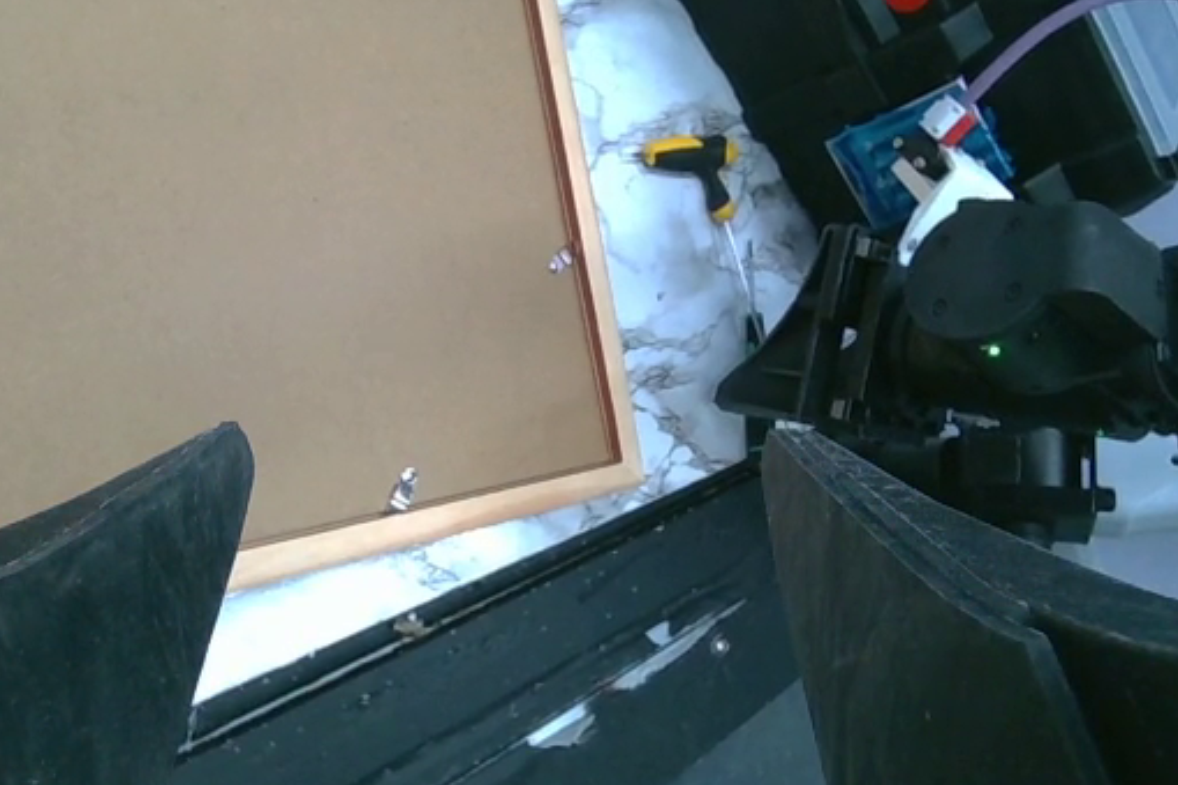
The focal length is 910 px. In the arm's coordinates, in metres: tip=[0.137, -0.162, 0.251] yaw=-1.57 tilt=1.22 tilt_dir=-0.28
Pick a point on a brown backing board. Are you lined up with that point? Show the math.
Brown backing board: at (190, 137)
Where the gripper would land if lowered vertically: (142, 521)
Gap right in the image ≈ 0.003 m
Gap up in the image ≈ 0.155 m
Image right, in the arm's axes = (cos(yaw), sin(yaw)) = (cos(-1.57), sin(-1.57)) = (0.001, -1.000)
Image up, in the arm's axes = (-sin(yaw), cos(yaw)) = (1.000, 0.001)
Move = gap right * image right + gap up * image up = 0.003 * (0.001, -1.000) + 0.155 * (1.000, 0.001) = (0.155, -0.003) m
New position = tip + move = (0.137, -0.162) + (0.155, -0.003) = (0.292, -0.165) m
Distance to move = sqrt(0.155^2 + (-0.003)^2) = 0.155 m
Lined up (within 0.02 m)? 0.155 >= 0.02, so no
